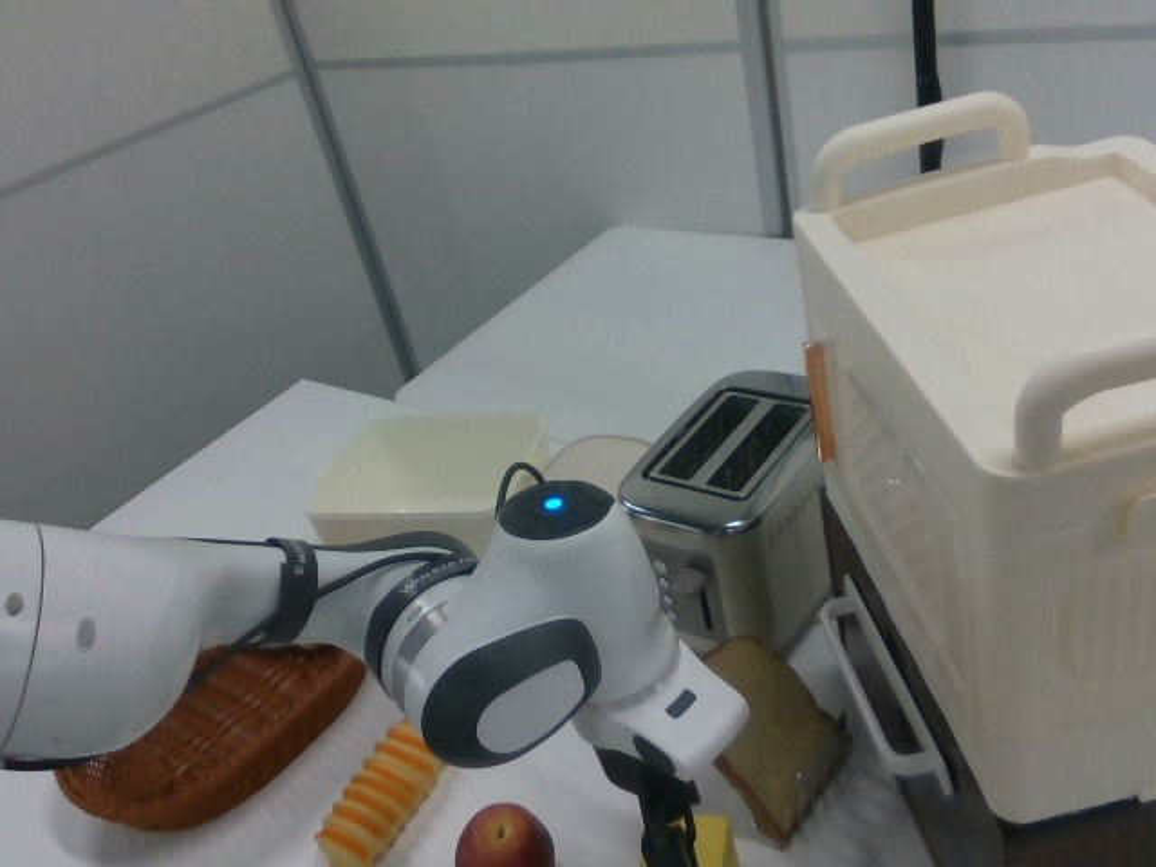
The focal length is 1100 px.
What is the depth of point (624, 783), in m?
0.750
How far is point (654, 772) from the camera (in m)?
0.738
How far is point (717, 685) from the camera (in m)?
0.701
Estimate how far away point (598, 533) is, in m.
0.638
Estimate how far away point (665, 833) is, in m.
0.739
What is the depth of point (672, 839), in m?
0.733
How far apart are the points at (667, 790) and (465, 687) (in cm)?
20.7
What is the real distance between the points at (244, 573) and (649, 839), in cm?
32.4
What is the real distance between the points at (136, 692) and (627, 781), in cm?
35.9
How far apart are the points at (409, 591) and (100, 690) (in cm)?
21.8
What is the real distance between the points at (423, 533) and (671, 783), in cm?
23.9
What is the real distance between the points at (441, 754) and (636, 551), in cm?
16.4
